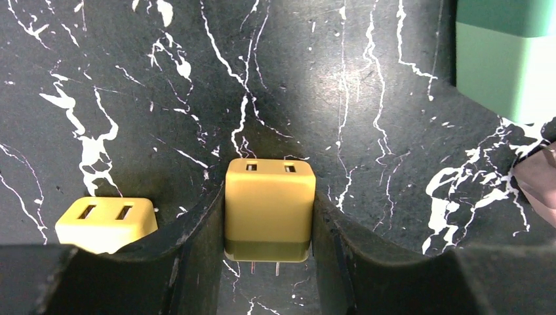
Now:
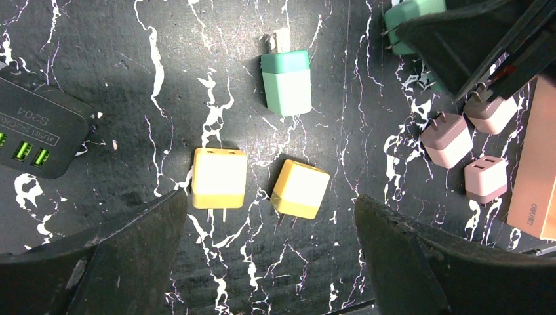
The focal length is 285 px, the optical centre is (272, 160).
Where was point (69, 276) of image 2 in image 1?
on the gripper
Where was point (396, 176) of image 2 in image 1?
[449, 227]
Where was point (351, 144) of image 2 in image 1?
[357, 184]
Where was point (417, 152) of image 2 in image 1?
[503, 193]
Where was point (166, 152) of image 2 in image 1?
[38, 202]
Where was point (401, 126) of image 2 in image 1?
[472, 151]
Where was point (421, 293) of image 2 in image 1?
on the gripper
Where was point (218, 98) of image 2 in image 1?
[89, 124]
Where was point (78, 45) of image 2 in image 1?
out of view
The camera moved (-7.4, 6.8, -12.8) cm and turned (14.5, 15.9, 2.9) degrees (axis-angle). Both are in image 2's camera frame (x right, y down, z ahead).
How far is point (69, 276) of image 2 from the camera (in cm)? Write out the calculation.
In image 1: it moves with the camera, so can't triangulate
Depth by eye: about 6.4 cm
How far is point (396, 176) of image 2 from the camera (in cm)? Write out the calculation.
In image 1: (449, 227)
Lens distortion: small
With the camera's turn undone = (449, 227) rotated by (-14.5, -15.9, -2.9) degrees = (368, 289)
Parallax in y = 289 - 176 = 113 px
Pixels from centre = 289 - 160 = 129 px
Depth = (focal length * move down - pixels from centre * move ahead) / parallax = (285 * 6.8 - 129 * (-12.8)) / 113 = (1938 - (-1651.2)) / 113 = 3589.2 / 113 = 31.8 cm
